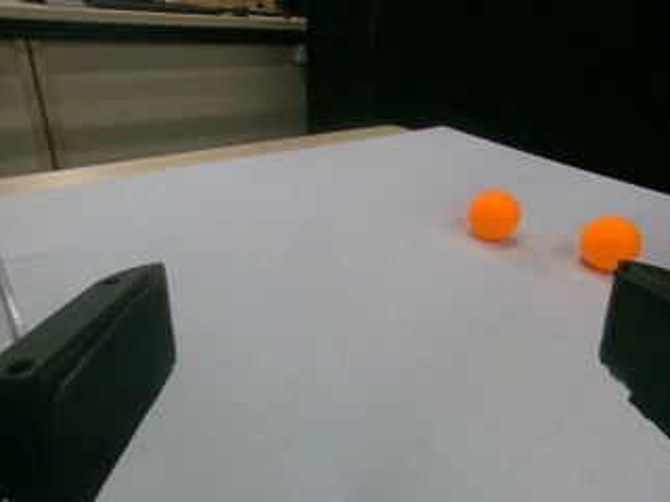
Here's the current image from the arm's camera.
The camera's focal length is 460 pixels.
Between pixel (444, 193) and pixel (122, 145), the one more in the foreground is pixel (444, 193).
Pixel (373, 279) and pixel (444, 193) sit about 19 centimetres from each other.
Of pixel (310, 187) and pixel (373, 279), the camera is farther from pixel (310, 187).
